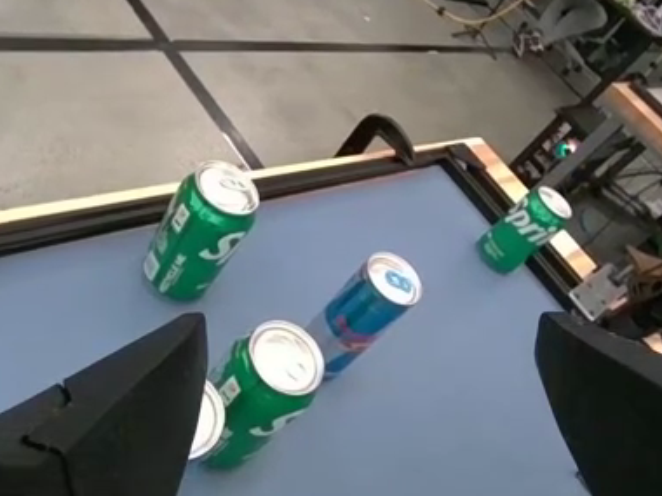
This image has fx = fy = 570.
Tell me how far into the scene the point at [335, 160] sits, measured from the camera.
about 0.722 meters
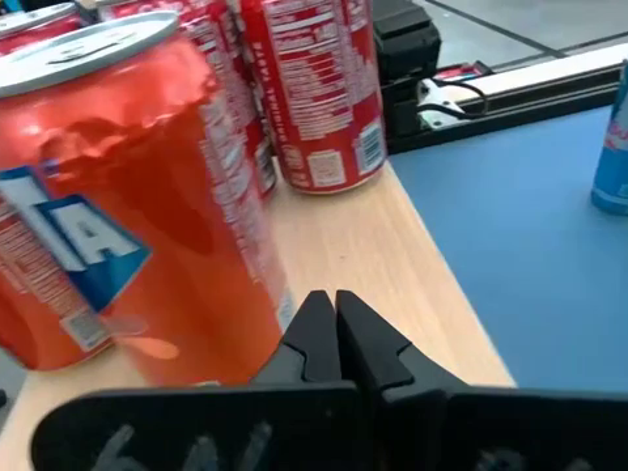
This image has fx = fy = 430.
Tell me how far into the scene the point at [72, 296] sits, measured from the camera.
about 0.162 meters
